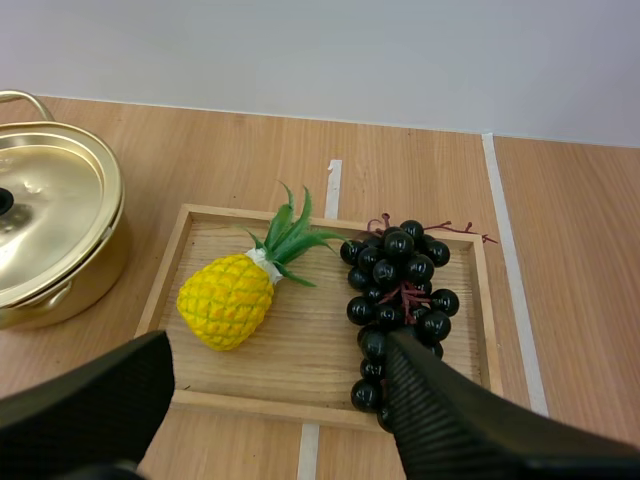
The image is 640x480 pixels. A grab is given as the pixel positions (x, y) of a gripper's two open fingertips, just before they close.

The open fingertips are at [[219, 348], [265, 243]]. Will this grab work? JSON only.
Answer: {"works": false, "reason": "too_narrow"}

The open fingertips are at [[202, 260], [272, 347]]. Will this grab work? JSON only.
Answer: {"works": true}

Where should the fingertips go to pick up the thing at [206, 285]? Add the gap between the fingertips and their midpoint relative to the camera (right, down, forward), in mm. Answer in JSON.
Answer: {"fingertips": [[224, 253], [274, 337]], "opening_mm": 78, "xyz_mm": [-54, 36, 283]}

